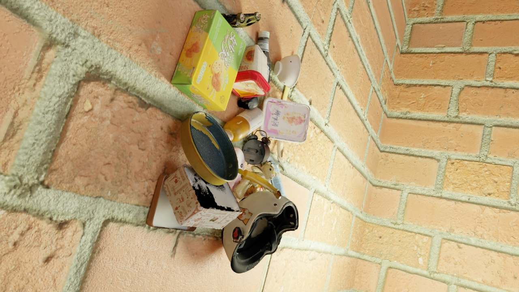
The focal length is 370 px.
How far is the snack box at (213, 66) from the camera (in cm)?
96.0
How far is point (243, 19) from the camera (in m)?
1.028
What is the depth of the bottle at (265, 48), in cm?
120.1
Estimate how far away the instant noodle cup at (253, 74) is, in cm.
109.2
